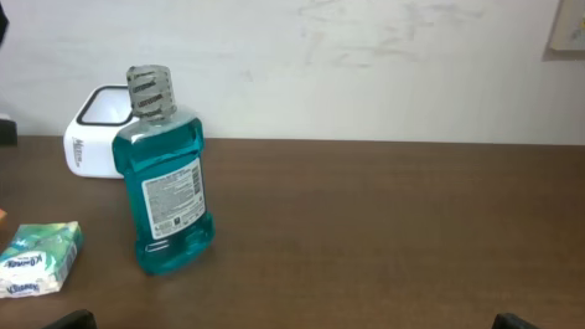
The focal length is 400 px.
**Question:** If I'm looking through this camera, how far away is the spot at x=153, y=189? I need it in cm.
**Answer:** Depth: 32.2 centimetres.

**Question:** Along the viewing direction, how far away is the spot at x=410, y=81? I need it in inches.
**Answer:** It's roughly 23.2 inches from the lens.

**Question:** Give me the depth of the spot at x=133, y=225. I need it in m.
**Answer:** 0.426 metres, roughly.

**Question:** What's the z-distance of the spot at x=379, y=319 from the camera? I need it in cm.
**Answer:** The depth is 31.2 centimetres.

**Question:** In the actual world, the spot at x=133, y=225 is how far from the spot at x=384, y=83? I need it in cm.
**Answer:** The distance is about 39.2 centimetres.

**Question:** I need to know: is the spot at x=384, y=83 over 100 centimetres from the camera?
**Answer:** Nope

